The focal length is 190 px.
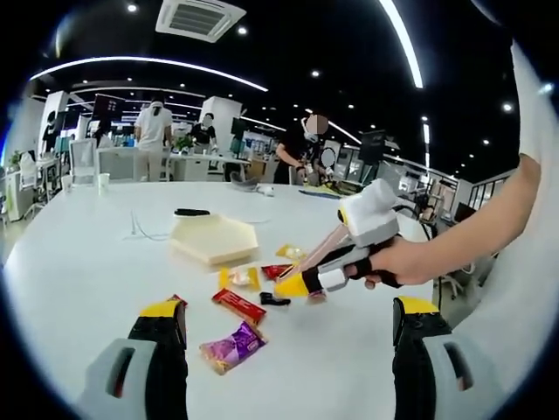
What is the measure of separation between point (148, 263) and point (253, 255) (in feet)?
0.781

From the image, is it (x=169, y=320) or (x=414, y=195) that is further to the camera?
(x=414, y=195)

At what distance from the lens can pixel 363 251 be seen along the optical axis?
20.7 cm

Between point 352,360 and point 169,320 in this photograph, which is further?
point 352,360

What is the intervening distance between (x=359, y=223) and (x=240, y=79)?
4472mm

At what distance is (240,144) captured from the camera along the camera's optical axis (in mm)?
3864

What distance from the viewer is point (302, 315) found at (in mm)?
271

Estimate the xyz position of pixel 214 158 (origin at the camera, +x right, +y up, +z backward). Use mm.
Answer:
(-1217, 964, -2885)

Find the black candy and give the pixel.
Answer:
[273,300]

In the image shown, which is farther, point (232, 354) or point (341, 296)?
point (341, 296)

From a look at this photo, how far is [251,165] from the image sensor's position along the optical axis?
15.001 ft

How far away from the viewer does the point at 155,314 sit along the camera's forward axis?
71mm

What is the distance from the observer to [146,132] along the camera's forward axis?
4.940ft

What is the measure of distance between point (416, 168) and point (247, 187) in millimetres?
6065

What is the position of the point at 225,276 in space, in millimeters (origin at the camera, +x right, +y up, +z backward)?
(-108, -111, -309)

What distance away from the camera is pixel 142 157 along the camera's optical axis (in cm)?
158.2

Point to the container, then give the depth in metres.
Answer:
(214, 239), 0.429 metres

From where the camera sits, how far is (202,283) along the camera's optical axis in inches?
11.19

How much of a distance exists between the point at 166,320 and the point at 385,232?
23.0 cm
